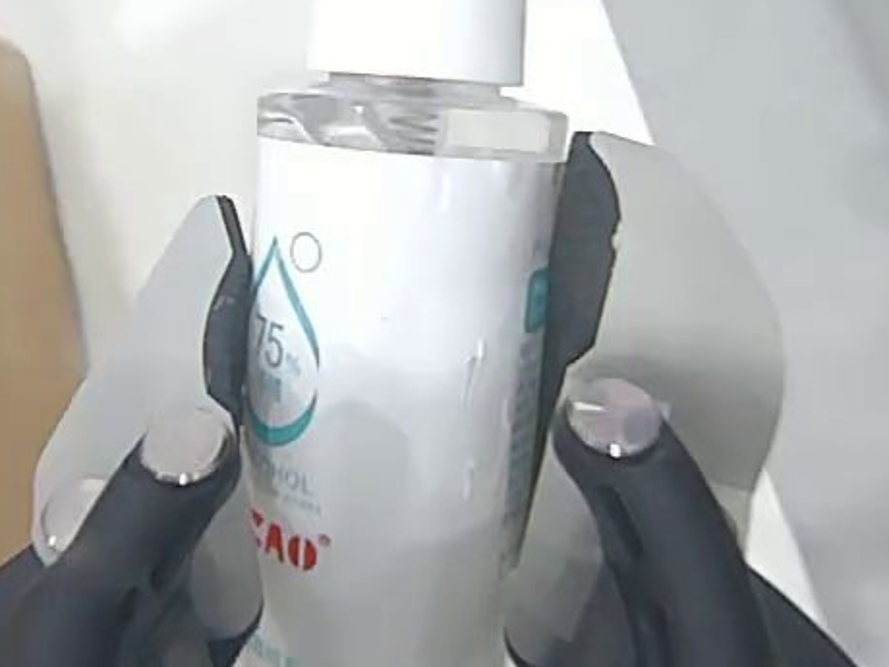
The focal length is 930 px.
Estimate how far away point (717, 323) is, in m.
0.096
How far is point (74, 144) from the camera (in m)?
0.345
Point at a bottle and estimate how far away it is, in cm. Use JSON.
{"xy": [404, 202], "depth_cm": 10.1}
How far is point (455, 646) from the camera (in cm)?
11.4
